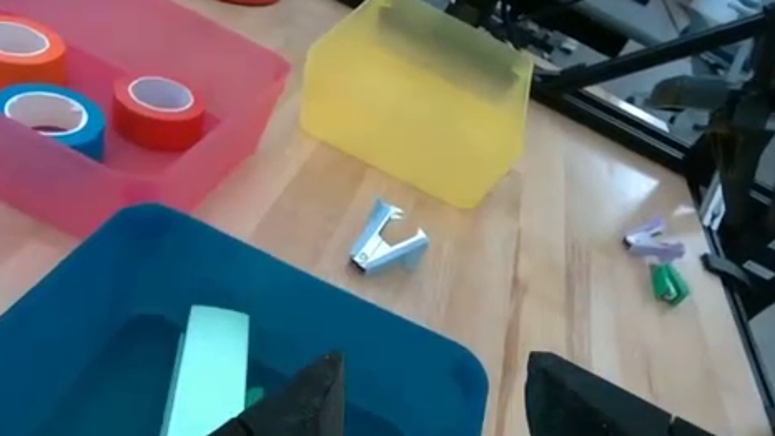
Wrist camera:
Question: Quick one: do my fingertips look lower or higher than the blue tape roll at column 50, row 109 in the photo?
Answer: Lower.

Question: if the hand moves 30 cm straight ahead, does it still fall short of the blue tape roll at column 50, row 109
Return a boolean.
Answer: False

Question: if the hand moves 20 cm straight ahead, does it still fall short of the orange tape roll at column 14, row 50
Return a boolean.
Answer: True

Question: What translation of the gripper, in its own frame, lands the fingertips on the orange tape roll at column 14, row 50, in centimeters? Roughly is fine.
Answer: Left by 27 cm; up by 7 cm; forward by 30 cm.

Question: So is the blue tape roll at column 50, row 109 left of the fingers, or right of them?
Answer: Left.

